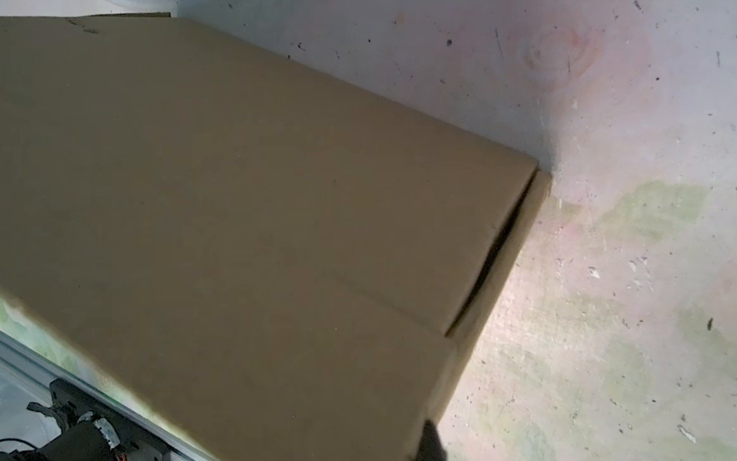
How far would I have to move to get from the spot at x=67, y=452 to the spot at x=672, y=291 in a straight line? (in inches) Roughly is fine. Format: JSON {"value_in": 23}
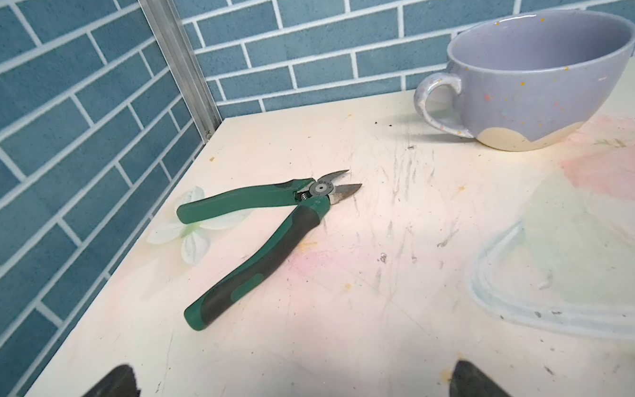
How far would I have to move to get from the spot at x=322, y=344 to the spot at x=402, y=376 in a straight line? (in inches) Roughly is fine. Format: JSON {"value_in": 2}
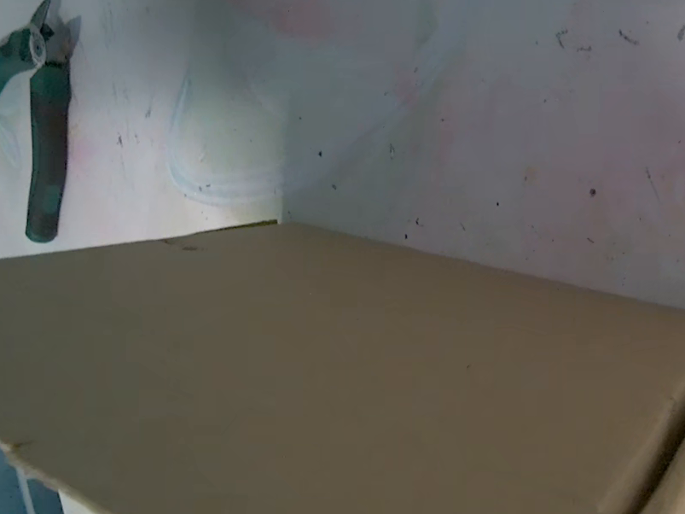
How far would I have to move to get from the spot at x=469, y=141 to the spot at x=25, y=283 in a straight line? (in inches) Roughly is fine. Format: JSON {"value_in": 7}
